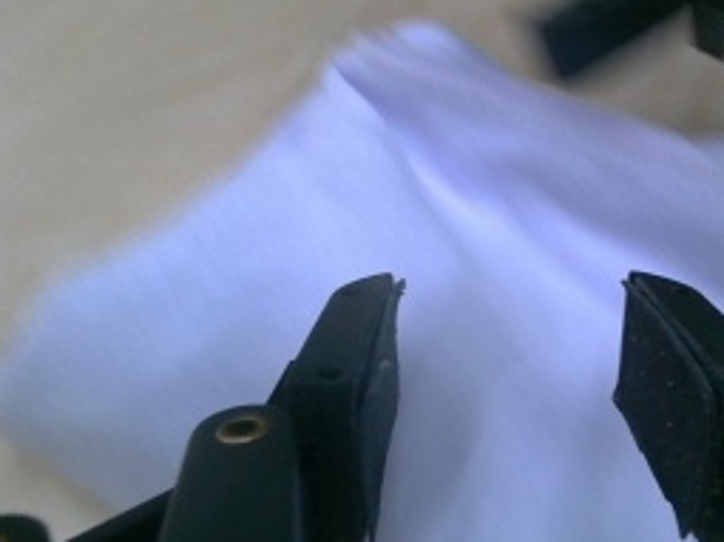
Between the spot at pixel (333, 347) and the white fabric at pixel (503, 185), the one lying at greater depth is the white fabric at pixel (503, 185).
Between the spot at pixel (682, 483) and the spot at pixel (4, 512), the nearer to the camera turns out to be the spot at pixel (682, 483).
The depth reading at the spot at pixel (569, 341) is 18.6 cm.
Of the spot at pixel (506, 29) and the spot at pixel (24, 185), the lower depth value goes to the spot at pixel (24, 185).
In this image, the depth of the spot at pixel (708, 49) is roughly 30.6 cm.
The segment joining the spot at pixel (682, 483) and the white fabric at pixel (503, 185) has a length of 14.9 cm.
